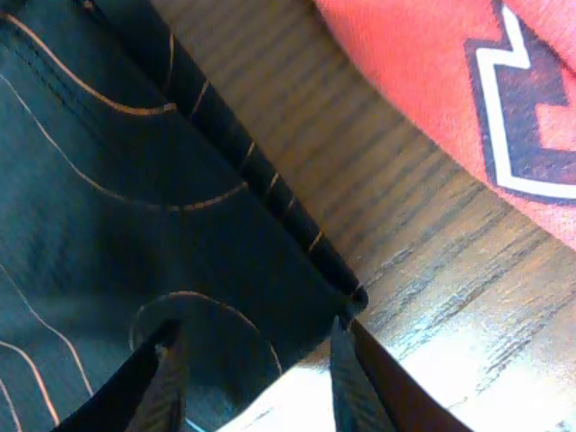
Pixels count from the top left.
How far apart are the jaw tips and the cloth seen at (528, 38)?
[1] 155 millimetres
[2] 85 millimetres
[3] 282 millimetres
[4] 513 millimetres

2

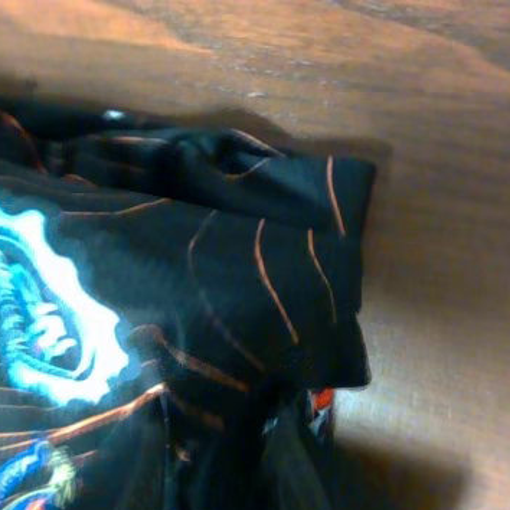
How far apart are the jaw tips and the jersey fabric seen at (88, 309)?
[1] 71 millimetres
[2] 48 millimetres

2

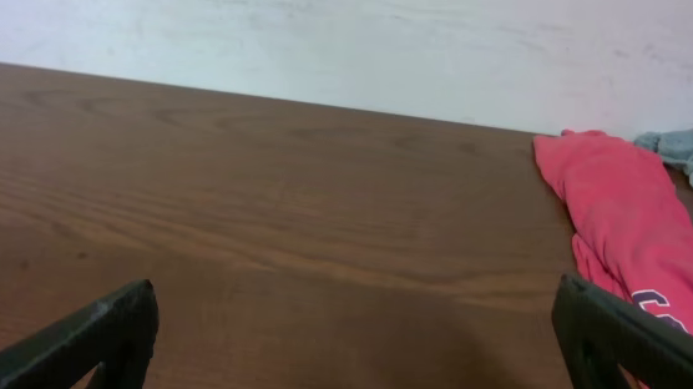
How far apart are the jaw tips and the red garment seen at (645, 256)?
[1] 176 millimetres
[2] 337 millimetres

2

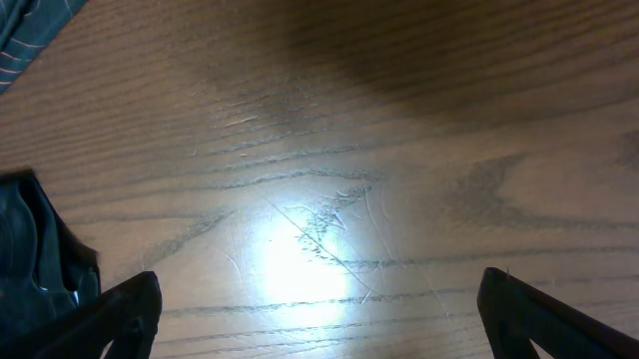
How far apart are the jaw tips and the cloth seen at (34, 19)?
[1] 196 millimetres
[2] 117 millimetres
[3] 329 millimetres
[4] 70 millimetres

1

